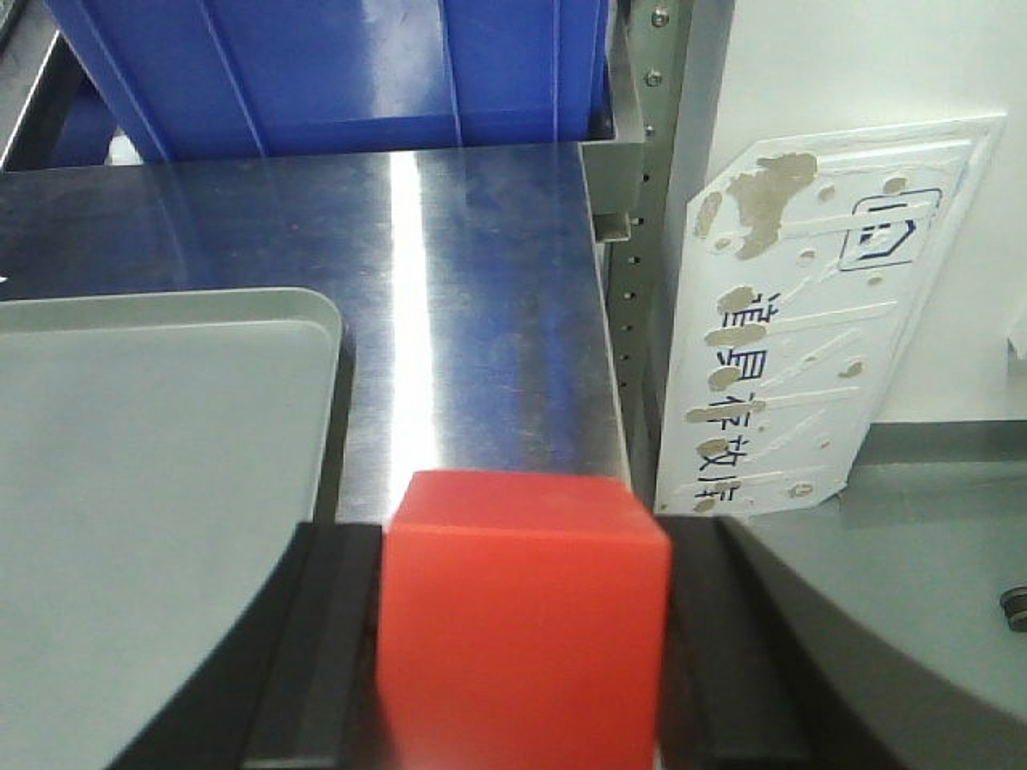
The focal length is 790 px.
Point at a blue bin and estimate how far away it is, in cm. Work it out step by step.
Location: (321, 74)
Endpoints: (92, 81), (607, 81)
Size in the image = 607 - 92 = 515 px
True size ~ 31.8 cm
Depth = focal length * true size / size in the image = 790 * 31.8 / 515 = 48.8 cm
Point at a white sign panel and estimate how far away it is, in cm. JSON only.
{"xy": [819, 321], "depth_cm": 95.3}
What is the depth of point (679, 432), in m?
1.077
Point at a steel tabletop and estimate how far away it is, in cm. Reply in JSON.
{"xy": [466, 273], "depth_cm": 44.6}
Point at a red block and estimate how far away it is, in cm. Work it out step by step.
Location: (523, 616)
Endpoints: (379, 617), (665, 630)
Size in the image = sqrt((665 - 379)**2 + (630 - 617)**2) = 286 px
True size ~ 3.1 cm
Depth = focal length * true size / size in the image = 790 * 3.1 / 286 = 8.6 cm
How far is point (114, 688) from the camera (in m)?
0.301
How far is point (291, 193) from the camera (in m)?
0.507
